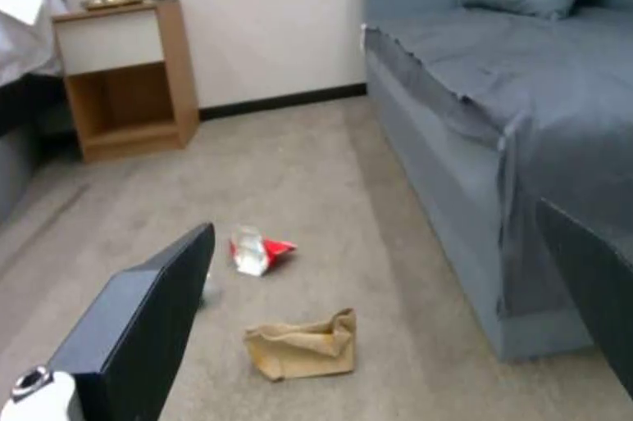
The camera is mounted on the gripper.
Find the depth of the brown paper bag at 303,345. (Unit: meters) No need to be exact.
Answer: 0.64 m from the camera.
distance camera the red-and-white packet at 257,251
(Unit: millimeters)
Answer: It's about 894 mm away.
